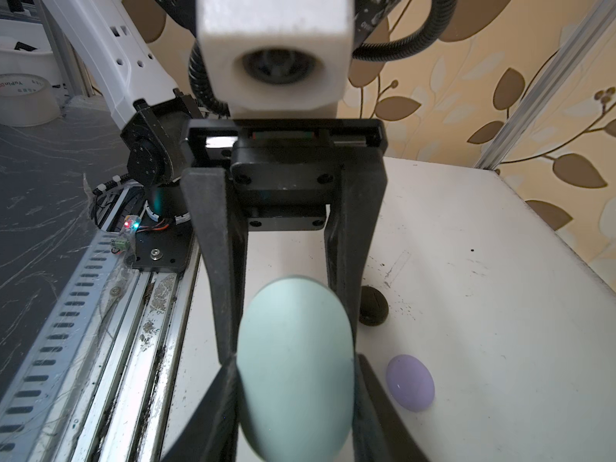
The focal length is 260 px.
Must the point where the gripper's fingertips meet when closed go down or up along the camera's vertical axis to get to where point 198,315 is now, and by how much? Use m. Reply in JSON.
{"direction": "down", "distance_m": 0.042}

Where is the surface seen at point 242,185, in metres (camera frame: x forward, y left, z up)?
(0.126, 0.033, 0.021)

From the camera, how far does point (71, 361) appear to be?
232 mm

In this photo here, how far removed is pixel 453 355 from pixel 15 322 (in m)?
0.478

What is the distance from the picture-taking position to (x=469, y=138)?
28.56 inches

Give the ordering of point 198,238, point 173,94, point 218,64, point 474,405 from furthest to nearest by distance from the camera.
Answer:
point 474,405, point 173,94, point 198,238, point 218,64

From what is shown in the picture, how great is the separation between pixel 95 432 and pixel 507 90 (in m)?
0.915

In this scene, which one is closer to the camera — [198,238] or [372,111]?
[198,238]

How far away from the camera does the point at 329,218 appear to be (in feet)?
0.503

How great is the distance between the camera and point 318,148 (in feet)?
0.397

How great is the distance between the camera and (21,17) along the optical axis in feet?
2.101

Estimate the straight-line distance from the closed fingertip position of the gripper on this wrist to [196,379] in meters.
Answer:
0.206

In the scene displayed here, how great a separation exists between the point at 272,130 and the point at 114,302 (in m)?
0.272

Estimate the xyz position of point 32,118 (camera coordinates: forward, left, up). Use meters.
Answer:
(0.415, 0.476, 0.181)

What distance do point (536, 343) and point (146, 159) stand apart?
1.763 feet

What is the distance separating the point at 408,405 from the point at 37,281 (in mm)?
413

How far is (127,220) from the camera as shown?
325 millimetres

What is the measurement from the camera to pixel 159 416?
0.739ft

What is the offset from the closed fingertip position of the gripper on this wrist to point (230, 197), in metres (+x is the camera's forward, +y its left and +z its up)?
(0.025, 0.030, 0.063)

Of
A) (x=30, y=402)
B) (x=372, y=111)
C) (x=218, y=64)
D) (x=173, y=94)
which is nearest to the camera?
(x=218, y=64)

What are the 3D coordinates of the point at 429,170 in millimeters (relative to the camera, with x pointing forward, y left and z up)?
(640, -289, 137)

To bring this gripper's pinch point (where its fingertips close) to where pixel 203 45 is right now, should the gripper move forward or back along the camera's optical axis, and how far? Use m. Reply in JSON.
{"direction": "back", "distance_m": 0.046}

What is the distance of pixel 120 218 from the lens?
34.1 cm

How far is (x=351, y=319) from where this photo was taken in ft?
0.370

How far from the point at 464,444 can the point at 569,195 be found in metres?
0.585

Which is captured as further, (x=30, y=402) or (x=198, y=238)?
(x=30, y=402)

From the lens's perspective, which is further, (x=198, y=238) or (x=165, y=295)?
(x=165, y=295)
